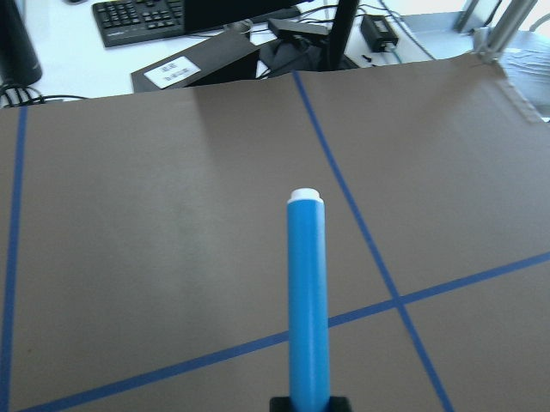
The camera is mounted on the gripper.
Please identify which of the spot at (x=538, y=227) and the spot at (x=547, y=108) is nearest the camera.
The spot at (x=538, y=227).
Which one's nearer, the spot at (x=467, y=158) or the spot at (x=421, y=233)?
The spot at (x=421, y=233).
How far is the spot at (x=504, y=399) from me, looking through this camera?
387 millimetres.
